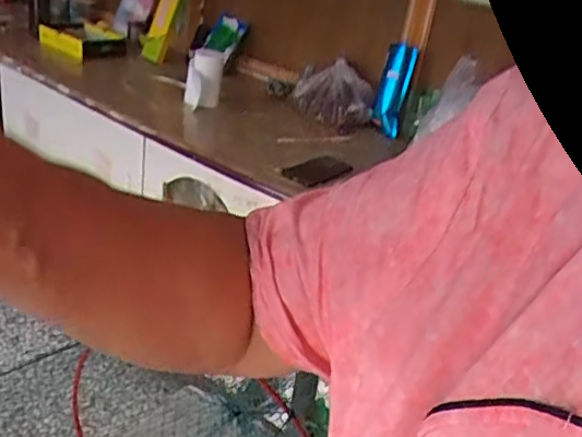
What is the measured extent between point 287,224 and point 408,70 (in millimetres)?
1282

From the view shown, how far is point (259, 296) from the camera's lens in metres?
0.301

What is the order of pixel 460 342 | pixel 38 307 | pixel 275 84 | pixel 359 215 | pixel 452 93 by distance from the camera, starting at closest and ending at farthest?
pixel 38 307 → pixel 460 342 → pixel 359 215 → pixel 452 93 → pixel 275 84

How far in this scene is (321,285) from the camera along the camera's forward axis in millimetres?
287

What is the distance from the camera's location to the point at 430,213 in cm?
25.8

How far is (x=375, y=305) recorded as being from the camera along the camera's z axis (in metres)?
0.279

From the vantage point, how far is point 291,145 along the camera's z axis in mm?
1395

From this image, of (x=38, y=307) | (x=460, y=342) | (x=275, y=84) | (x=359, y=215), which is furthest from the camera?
(x=275, y=84)

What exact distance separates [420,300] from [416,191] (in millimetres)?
48

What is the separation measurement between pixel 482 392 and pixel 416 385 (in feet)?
0.103

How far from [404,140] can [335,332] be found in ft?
4.089

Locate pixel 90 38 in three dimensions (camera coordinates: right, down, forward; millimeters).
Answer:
(-654, -585, 2005)

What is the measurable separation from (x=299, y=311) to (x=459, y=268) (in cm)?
8.4

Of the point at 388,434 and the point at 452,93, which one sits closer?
the point at 388,434

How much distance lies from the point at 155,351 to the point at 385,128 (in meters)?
1.295

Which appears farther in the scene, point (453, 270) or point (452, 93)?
point (452, 93)

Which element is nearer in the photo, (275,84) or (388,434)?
(388,434)

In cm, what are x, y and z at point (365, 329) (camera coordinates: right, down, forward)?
(3.4, 5.1, 28.4)

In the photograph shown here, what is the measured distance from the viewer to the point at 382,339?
0.917 ft

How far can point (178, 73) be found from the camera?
207.9cm

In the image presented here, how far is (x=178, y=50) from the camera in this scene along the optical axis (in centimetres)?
212.3

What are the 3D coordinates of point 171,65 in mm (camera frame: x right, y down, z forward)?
(-396, -511, 2050)

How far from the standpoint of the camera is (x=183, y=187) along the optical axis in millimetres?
1391
